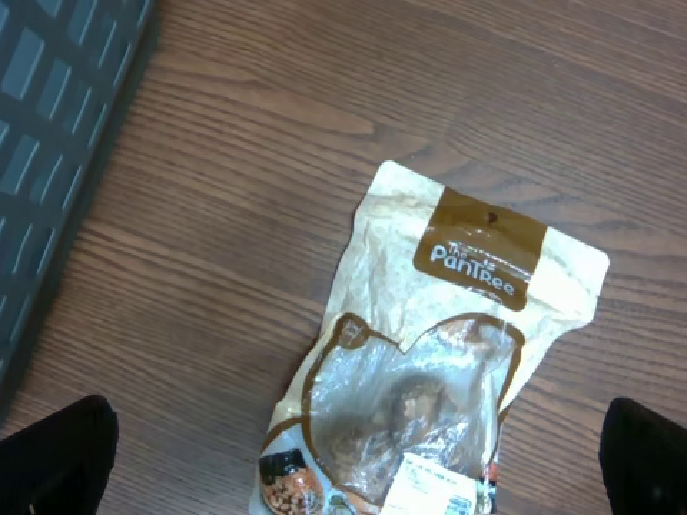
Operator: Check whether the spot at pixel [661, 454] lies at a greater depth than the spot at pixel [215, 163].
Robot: nope
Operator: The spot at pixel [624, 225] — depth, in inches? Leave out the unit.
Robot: 11.9
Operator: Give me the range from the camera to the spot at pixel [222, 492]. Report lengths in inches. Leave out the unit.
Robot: 11.1
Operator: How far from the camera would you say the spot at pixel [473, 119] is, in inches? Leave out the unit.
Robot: 12.1
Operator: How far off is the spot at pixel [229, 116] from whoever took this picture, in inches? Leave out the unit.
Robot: 12.0
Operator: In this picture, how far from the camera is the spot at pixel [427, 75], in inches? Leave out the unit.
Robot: 12.2
